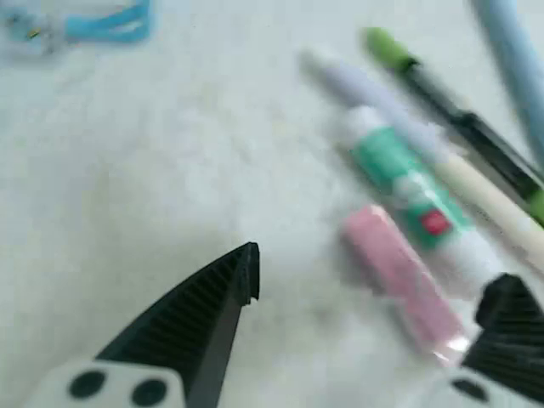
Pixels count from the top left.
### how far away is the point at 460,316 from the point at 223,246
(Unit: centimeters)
approx 10 cm

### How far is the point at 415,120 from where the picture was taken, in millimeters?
That's 193 mm.

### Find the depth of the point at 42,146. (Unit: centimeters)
Approximately 19 cm.

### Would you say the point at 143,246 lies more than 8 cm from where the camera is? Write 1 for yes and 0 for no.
1

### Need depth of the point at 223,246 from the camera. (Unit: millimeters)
Estimated at 168 mm.

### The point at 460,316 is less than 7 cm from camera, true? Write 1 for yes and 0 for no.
0

